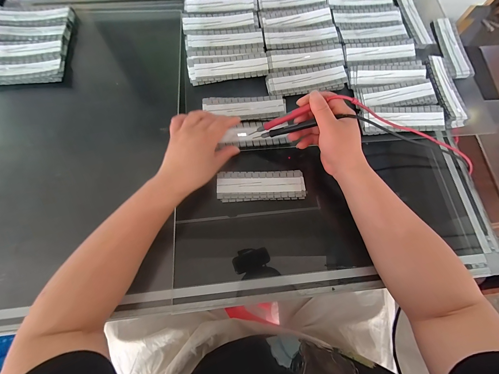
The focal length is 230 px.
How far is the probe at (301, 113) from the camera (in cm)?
31.9
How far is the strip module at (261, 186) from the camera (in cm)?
34.8
